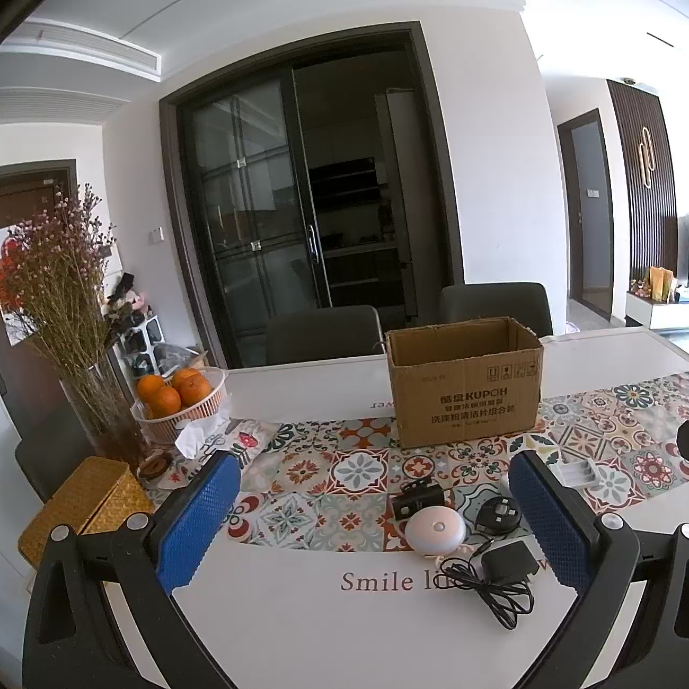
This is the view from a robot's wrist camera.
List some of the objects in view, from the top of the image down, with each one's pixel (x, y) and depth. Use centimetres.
dark chair: [527, 303]; 94.7 cm
dark chair: [340, 332]; 92.9 cm
brown cardboard box: [473, 379]; 44.8 cm
orange fruit: [147, 386]; 63.7 cm
orange fruit: [193, 389]; 60.8 cm
glass flower vase: [96, 396]; 42.9 cm
orange fruit: [166, 401]; 56.7 cm
white fruit basket: [165, 430]; 56.9 cm
black plastic device: [417, 494]; 38.8 cm
black plastic device: [498, 515]; 33.1 cm
pink round device: [432, 530]; 32.6 cm
black power adapter: [512, 563]; 26.9 cm

